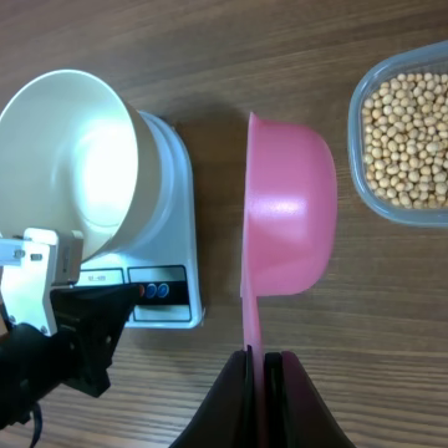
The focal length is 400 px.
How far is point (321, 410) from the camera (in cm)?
6.6
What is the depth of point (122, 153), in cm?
39.0
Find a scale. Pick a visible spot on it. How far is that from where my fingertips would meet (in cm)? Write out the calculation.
Where the fingertips would meet: pixel (263, 371), depth ≈ 9.5 cm
Scale: pixel (153, 263), depth ≈ 39.2 cm
Forward = object depth − fingertip depth = 39.2 − 9.5 = 29.7 cm
Right of the fingertips ≈ -10.8 cm
Down from the fingertips ≈ 0.4 cm
Distance = √(forward² + right² + down²) = √(29.7² + (-10.8)² + 0.4²) = 31.6 cm
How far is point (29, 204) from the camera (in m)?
0.385
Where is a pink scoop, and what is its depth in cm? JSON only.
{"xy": [286, 259], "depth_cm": 10.5}
